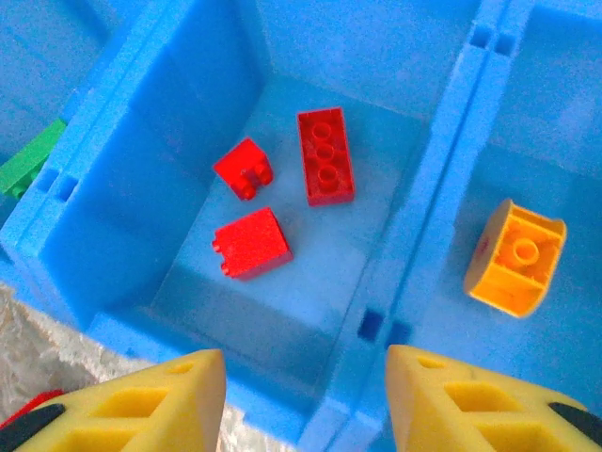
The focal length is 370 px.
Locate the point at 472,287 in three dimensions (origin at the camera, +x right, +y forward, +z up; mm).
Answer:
(98, 210, -35)

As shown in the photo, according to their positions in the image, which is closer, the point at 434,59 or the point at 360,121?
the point at 434,59

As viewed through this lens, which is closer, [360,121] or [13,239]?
[13,239]

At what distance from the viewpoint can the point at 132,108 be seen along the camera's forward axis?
172mm

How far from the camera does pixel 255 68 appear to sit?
26.5 cm

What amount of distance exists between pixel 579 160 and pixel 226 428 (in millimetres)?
288

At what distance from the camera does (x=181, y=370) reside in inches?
3.11

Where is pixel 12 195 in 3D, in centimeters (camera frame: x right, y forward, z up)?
(-20.5, 25.8, 2.2)

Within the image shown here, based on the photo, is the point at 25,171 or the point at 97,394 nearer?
the point at 97,394

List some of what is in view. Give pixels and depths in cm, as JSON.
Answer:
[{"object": "single orange brick", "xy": [515, 256], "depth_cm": 20.0}]

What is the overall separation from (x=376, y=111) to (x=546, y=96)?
0.356 feet

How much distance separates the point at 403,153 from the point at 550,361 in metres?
0.161

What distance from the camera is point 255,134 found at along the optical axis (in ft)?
0.921

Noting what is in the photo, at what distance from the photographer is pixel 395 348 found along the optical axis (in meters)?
0.087

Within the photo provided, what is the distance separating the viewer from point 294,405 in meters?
0.188

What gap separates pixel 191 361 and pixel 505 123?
0.242 metres

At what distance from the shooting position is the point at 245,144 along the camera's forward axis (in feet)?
0.798

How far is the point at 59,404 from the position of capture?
0.064m
